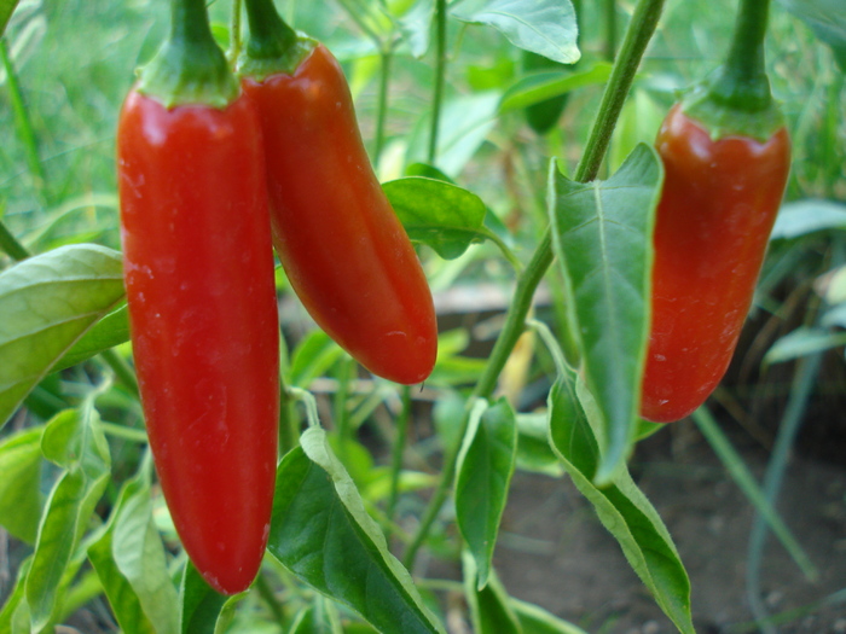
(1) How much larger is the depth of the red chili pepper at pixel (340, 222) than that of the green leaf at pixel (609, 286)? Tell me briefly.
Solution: 29 mm.
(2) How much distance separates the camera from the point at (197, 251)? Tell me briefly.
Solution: It's roughly 186 mm from the lens.
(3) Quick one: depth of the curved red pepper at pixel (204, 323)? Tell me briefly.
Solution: The camera is 189 mm from the curved red pepper at pixel (204, 323).
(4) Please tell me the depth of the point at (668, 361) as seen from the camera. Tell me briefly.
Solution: The point at (668, 361) sits about 205 mm away.
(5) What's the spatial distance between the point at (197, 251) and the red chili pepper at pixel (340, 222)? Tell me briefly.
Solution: I get 28 mm.
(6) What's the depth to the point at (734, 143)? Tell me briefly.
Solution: About 189 mm from the camera.
